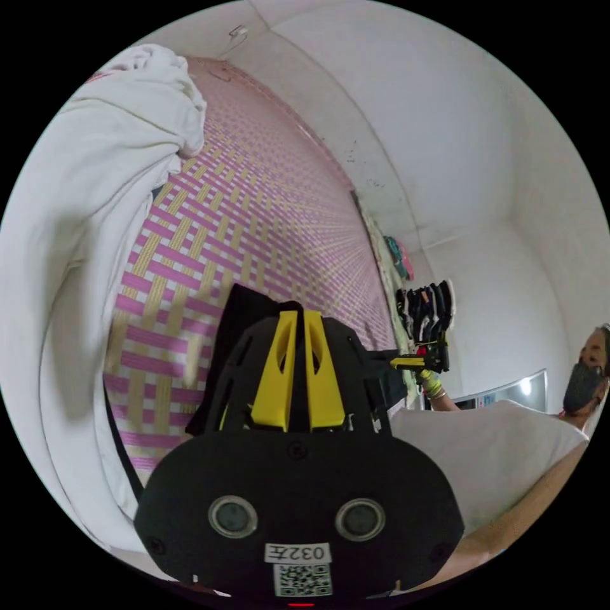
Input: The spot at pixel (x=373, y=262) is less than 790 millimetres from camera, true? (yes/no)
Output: No.
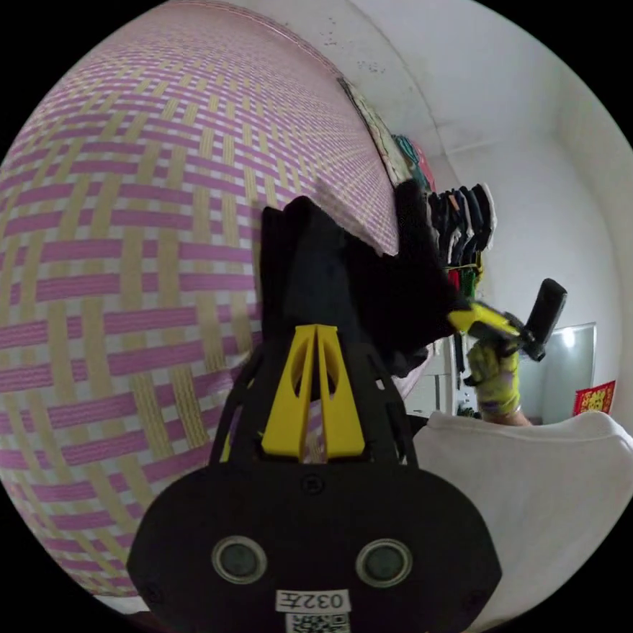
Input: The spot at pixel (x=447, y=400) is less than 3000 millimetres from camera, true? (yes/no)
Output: Yes.
